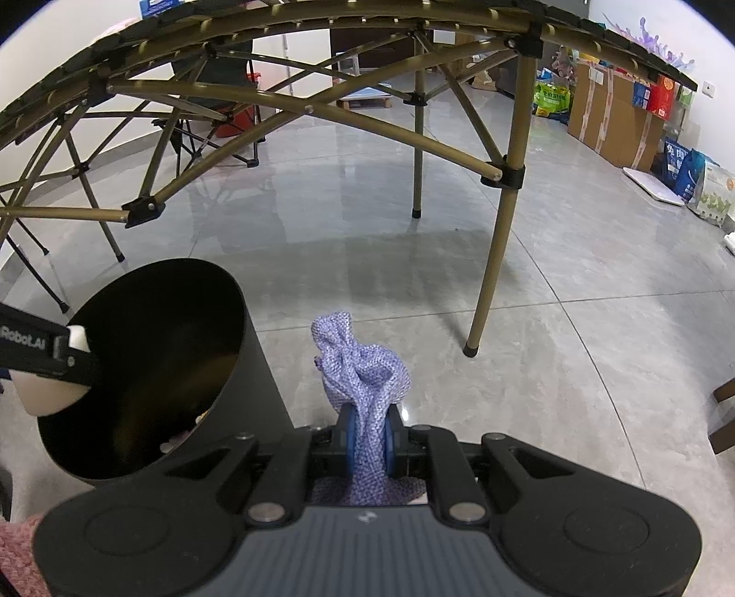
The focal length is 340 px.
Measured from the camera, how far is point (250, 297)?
642 millimetres

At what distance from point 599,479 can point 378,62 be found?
432.7 centimetres

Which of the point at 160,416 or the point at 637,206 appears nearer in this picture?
the point at 160,416

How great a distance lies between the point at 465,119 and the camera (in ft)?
4.879

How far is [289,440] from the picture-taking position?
87mm

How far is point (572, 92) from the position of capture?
64.84 inches

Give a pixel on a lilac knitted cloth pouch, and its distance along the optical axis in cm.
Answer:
(362, 372), 15.9 cm

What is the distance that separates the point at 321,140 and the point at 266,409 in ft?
4.258

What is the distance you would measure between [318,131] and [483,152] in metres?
0.720

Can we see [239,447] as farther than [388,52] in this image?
No

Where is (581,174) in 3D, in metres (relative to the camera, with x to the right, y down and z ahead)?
(0.881, -0.653, 1.100)

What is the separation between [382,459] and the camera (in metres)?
0.112

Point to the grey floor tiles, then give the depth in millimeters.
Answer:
[460,274], 673 millimeters

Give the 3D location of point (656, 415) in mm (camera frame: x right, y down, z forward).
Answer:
(526, 153, 443)

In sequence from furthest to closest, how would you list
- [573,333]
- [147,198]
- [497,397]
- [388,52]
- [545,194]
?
[388,52] > [545,194] > [573,333] > [497,397] > [147,198]

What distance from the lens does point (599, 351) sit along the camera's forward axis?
0.542 meters

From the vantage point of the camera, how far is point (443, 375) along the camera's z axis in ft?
1.714

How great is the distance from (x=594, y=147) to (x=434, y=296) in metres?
1.638

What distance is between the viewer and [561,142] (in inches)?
54.28
